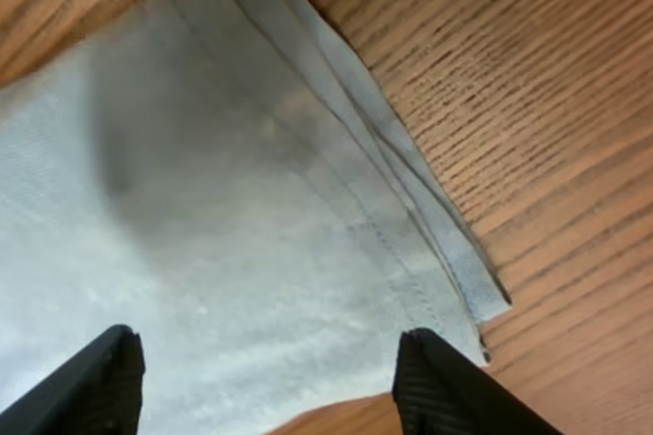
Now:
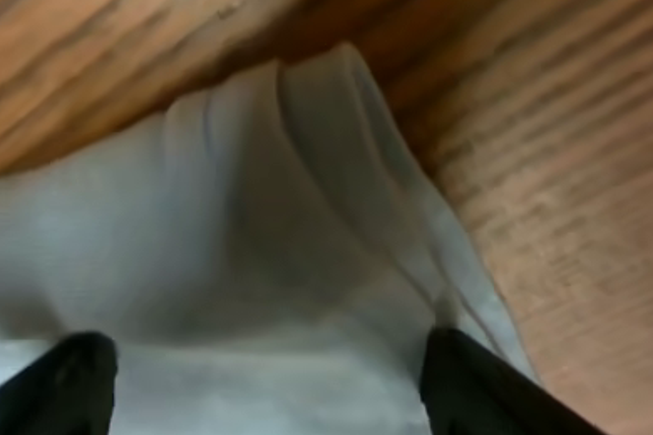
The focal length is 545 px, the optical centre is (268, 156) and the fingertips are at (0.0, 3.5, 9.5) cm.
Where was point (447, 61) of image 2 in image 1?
out of view
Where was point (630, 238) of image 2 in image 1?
[483, 61]
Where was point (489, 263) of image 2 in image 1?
[389, 94]
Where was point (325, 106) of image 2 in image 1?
out of view
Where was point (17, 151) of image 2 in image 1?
[44, 47]
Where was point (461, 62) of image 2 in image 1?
out of view
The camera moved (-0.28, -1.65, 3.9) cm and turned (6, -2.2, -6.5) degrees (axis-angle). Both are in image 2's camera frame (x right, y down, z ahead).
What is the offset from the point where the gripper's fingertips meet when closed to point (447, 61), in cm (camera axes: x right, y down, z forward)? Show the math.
Same point in image 1: out of view, so can't triangulate
Estimated depth ~ 7.9 cm
Right of the camera = (x - centre x) * depth / focal length = (447 - 268) * 7.9 / 545 = 2.6 cm
Down from the camera = (y - centre y) * depth / focal length = (61 - 156) * 7.9 / 545 = -1.4 cm
From the fingertips = (right, down, depth) - fingertips = (2.6, -1.4, 7.9) - (0.0, 3.5, 9.5) = (2.6, -4.9, -1.6) cm
Between the fingers? no
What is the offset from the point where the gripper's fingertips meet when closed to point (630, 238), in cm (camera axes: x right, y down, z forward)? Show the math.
Same point in image 1: (483, 61)
Lens distortion: small
With the camera's turn undone = (483, 61) rotated by (-6, 2.2, 6.5) degrees = (511, 144)
Parallax in x = 511 - 630 = -119 px
Pixels from centre = 511 - 268 = 243 px
Depth = (focal length * move right - pixels from centre * move ahead) / parallax = (545 * (-0.28) - 243 * 3.9) / (-119) = (-152.6 - 947.7) / (-119) = -1100.3 / (-119) = 9.2 cm
Right of the camera = (x - centre x) * depth / focal length = (630 - 268) * 9.2 / 545 = 6.1 cm
Down from the camera = (y - centre y) * depth / focal length = (238 - 156) * 9.2 / 545 = 1.4 cm
From the fingertips = (right, down, depth) - fingertips = (6.1, 1.4, 9.2) - (0.0, 3.5, 9.5) = (6.1, -2.1, -0.3) cm
Between the fingers? no
